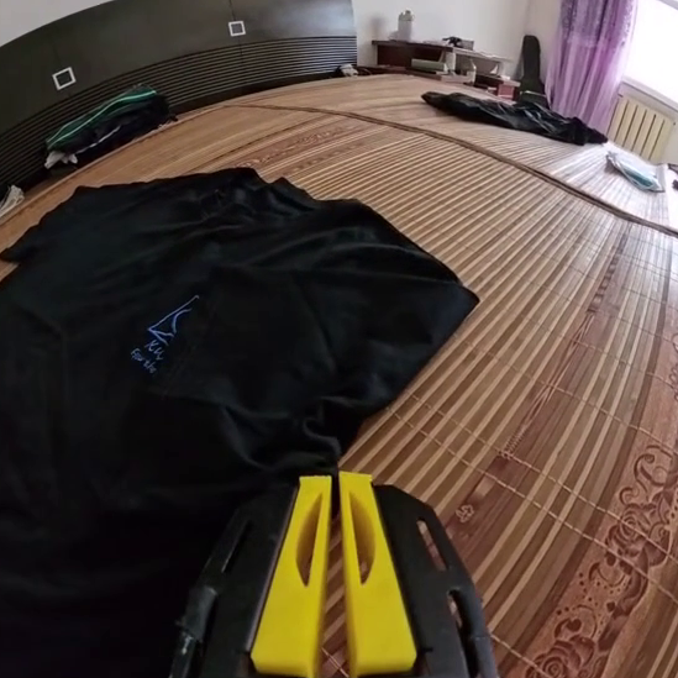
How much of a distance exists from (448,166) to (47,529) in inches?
33.31

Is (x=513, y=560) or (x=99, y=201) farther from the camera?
(x=99, y=201)

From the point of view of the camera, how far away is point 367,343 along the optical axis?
33.2 cm

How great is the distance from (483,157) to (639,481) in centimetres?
75.8

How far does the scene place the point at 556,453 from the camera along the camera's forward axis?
0.24 m

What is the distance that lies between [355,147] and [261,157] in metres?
0.21

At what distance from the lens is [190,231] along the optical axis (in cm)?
53.3

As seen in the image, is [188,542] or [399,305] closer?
[188,542]

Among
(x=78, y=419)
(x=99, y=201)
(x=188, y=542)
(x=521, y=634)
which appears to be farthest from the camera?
(x=99, y=201)

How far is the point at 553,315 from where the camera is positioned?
0.36 metres

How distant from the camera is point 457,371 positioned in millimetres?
309

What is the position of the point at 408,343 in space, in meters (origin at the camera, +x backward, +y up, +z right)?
(-0.331, -0.003, 0.066)

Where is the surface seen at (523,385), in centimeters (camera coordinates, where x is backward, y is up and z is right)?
(-29.4, -3.6, 17.0)

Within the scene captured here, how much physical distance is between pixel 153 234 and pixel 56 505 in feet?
1.50

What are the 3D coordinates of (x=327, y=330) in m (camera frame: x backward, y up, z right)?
(-0.348, 0.009, -0.011)

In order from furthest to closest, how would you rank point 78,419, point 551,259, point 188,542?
point 551,259
point 78,419
point 188,542

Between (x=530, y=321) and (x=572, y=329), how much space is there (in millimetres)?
53

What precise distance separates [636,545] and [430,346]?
0.810 ft

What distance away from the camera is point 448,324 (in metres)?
0.35

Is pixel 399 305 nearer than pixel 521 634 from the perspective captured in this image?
No

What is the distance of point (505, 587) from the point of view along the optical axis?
0.562 feet

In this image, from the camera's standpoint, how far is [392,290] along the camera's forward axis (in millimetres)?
378

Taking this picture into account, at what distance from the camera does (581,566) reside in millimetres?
167
